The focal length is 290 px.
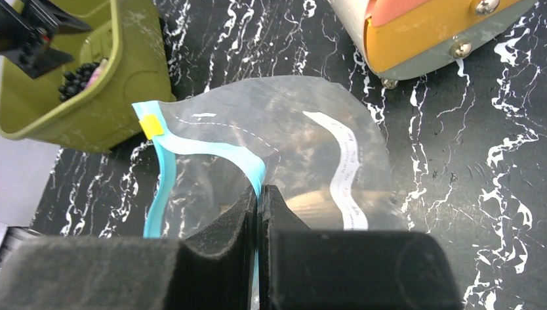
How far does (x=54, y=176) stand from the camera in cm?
65.5

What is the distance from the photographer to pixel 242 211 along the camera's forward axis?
0.11 m

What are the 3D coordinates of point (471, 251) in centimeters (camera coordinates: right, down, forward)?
(23.5, 11.4, 33.2)

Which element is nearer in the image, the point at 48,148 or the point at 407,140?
the point at 407,140

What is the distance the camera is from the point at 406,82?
41.9 centimetres

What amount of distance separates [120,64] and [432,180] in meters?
0.48

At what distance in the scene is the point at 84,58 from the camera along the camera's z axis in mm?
703

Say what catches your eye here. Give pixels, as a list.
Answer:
- bag (305, 129)

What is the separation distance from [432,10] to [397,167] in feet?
0.65

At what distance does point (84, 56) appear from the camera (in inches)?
27.71

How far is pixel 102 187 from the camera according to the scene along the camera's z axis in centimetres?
58.6

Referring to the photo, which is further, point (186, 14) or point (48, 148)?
point (48, 148)

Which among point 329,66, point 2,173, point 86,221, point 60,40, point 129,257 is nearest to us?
point 129,257

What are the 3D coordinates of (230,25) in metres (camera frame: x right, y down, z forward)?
(-0.088, -0.266, 0.586)

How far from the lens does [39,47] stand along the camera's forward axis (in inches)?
16.38

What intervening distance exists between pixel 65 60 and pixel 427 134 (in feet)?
2.01

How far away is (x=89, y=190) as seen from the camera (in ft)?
1.96

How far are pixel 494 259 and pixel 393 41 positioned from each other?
0.27 metres
